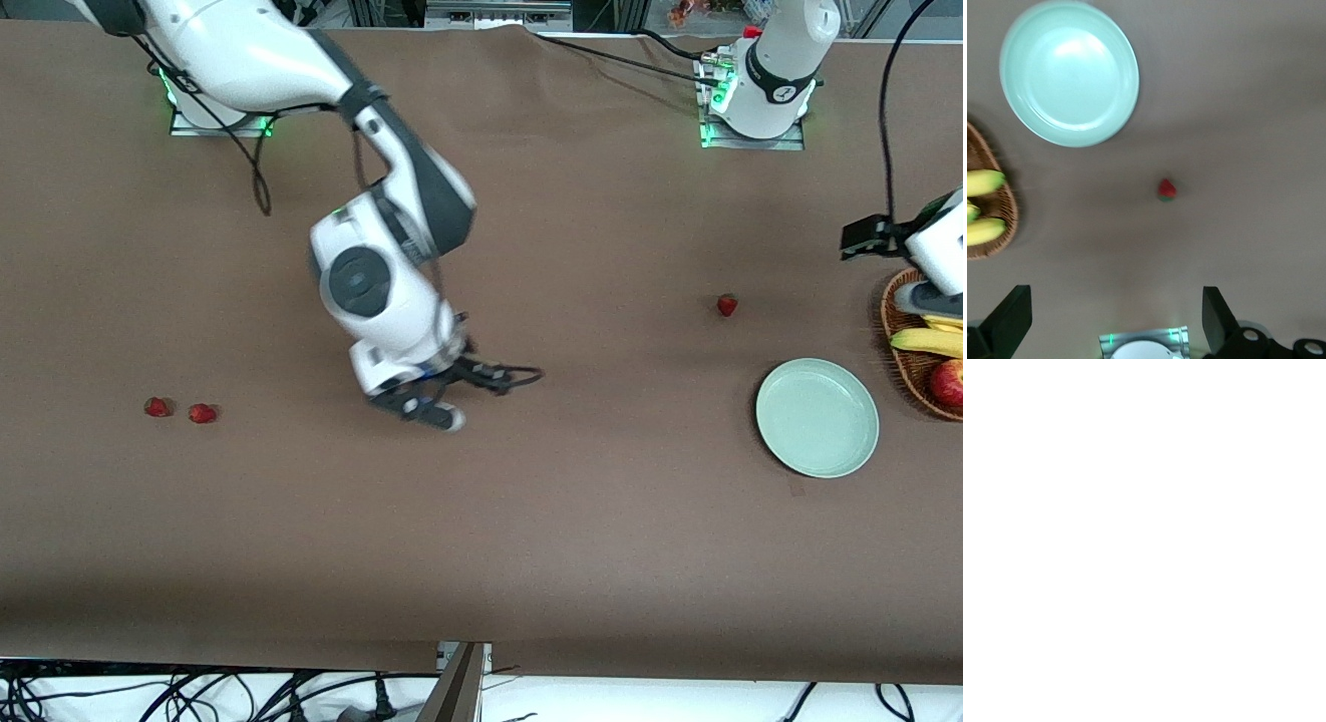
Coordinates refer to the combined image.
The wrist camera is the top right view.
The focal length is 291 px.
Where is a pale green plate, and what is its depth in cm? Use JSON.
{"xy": [1069, 73], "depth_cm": 42.8}
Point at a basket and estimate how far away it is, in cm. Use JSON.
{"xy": [1012, 211], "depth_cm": 49.3}
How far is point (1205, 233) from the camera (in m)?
0.539
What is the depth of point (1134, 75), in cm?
42.0
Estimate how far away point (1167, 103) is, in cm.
45.1
